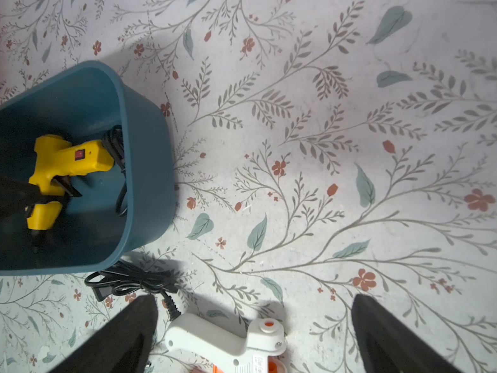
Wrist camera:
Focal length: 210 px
What left/right and up/down correction puts the white glue gun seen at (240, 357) dead ahead of the jaws? Answer: 0.5 inches left and 4.2 inches down, then it's aligned.
Along the direction of approach, how far does the white glue gun lie ahead of the tips? Answer: 1.4 inches along the approach axis.
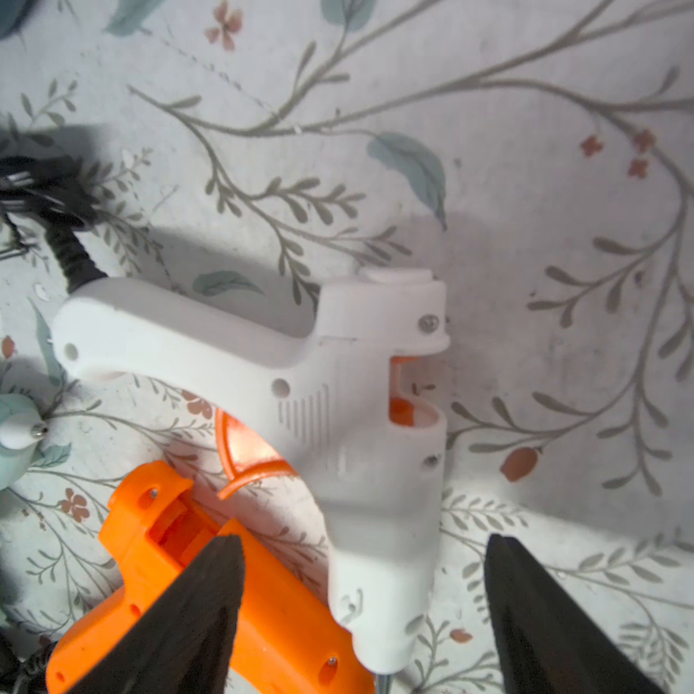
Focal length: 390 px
What left/right and up/down correction puts the white glue gun seen at (307, 391) dead ahead of the jaws? Answer: 0.6 inches left and 1.4 inches up, then it's aligned.
Along the direction of approach, how far does the white glue gun seen at (307, 391) lie ahead of the tips? Answer: 0.7 inches along the approach axis.
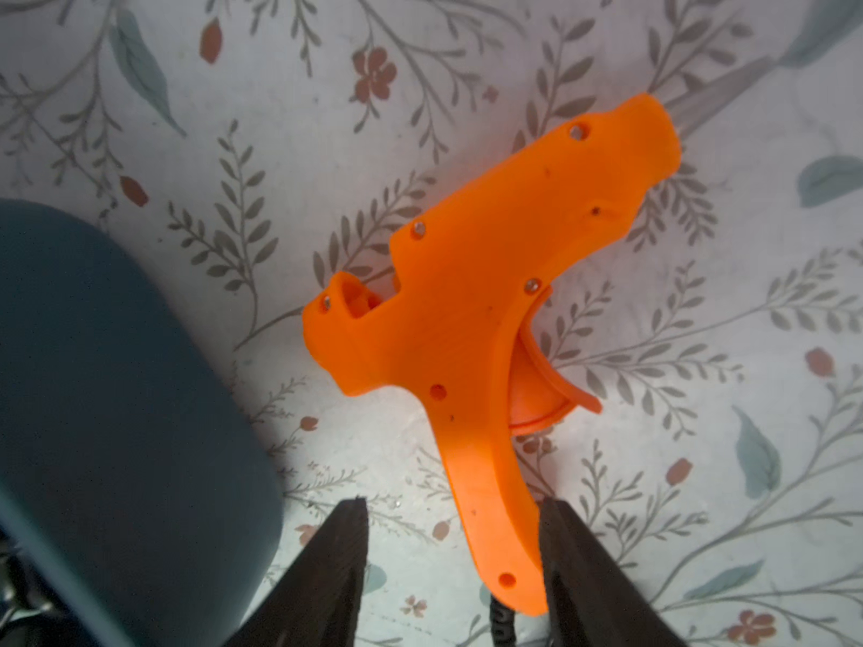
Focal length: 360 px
What left/right and up/down correction puts the orange hot melt glue gun dead ahead of the jaws? Answer: 0.1 inches left and 1.6 inches up, then it's aligned.
Along the direction of approach, how far does the orange hot melt glue gun lie ahead of the tips? Answer: 0.8 inches along the approach axis.
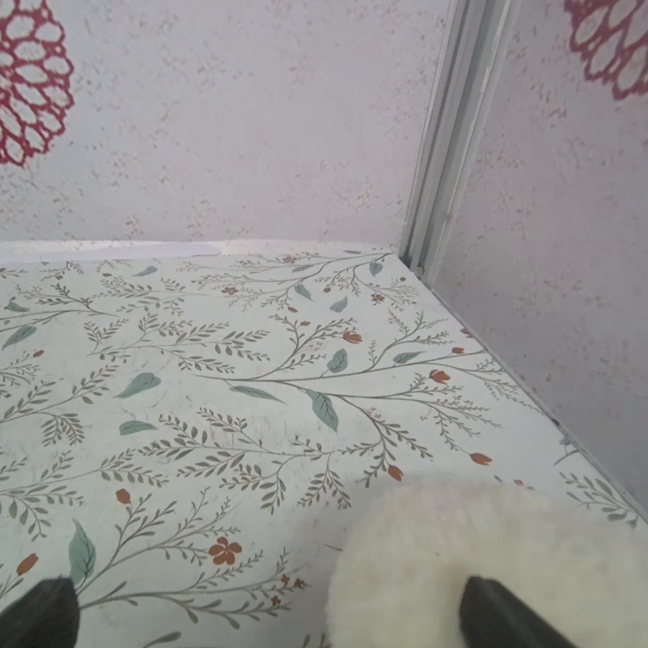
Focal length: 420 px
Along the direction of approach, how far does the white plush toy lie ahead of the tips? Answer: 0.4 inches along the approach axis.
